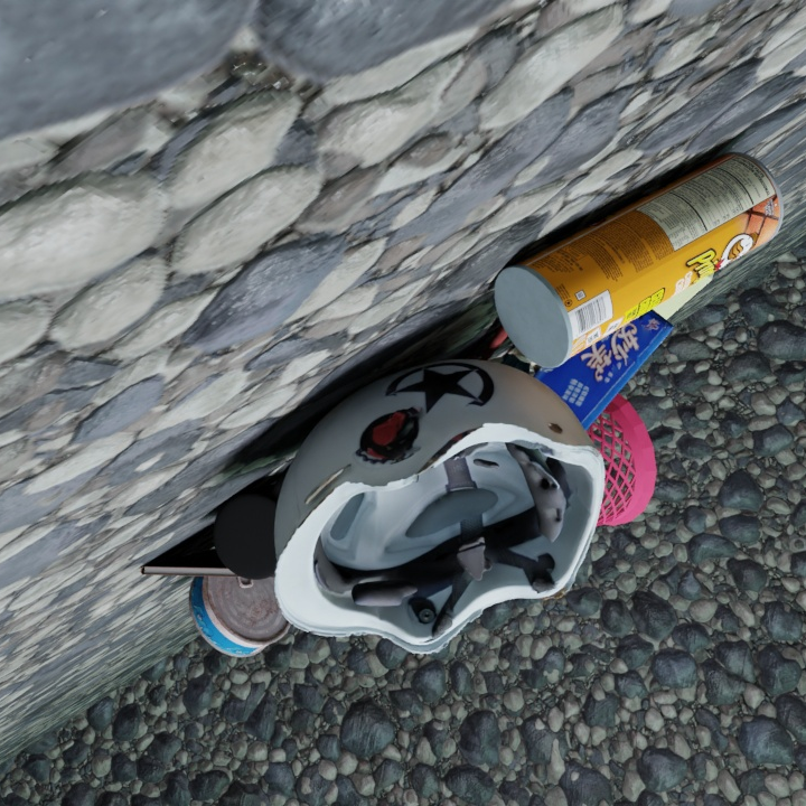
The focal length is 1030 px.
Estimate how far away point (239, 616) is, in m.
1.28
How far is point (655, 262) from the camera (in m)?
0.69
